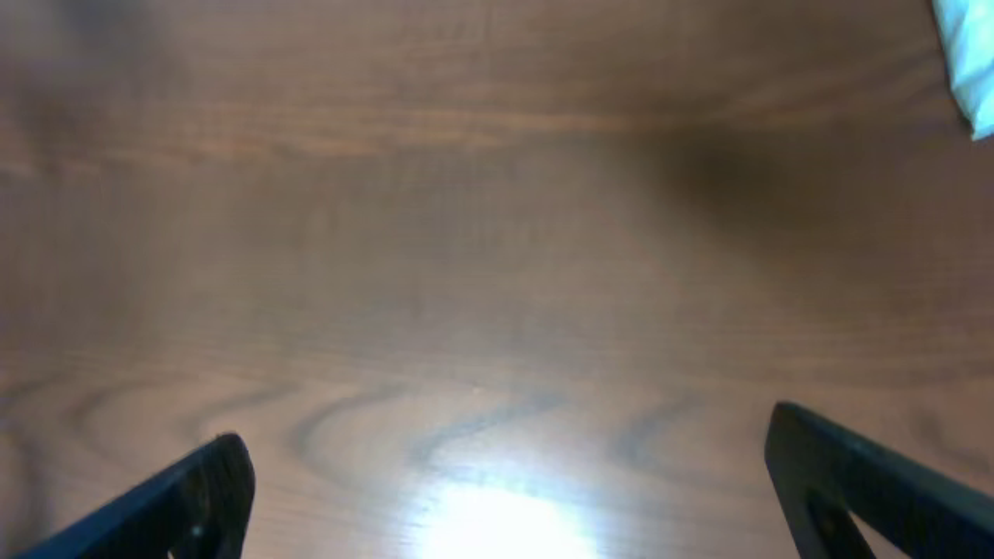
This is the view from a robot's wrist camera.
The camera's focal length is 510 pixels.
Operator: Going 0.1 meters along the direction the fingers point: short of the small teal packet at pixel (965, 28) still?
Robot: yes
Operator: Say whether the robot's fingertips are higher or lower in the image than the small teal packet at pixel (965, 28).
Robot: lower
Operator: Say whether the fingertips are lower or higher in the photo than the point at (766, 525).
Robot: higher
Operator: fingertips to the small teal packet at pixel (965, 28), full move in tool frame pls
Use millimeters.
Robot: 279 millimeters right, 82 millimeters up and 263 millimeters forward
